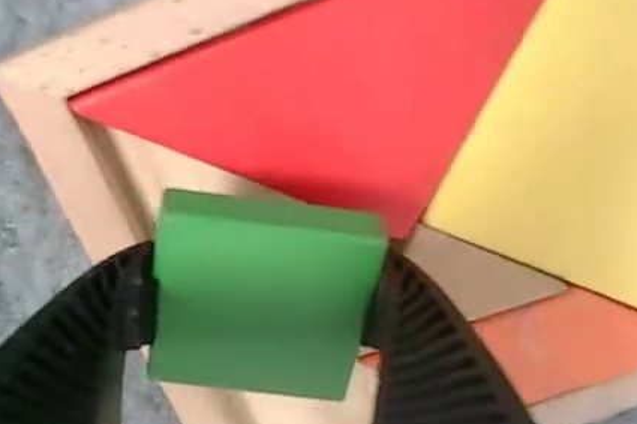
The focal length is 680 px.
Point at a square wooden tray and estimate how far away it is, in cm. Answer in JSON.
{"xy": [42, 99], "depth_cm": 12.7}
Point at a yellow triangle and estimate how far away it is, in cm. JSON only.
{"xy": [565, 131], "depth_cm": 13.3}
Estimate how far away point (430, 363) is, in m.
0.09
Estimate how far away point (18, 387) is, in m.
0.09
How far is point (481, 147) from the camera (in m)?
0.13
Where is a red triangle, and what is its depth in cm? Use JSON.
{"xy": [340, 86], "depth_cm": 12.8}
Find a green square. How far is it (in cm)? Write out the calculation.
Pixel: (266, 295)
Opposite edges: (156, 283), (372, 307)
Span in the image = √((372 − 156)² + (307 − 283)²) = 217 px
True span ≈ 3.7 cm
Distance from the camera = focal length × true span ÷ span in the image = 680 × 3.7 ÷ 217 = 11.6 cm
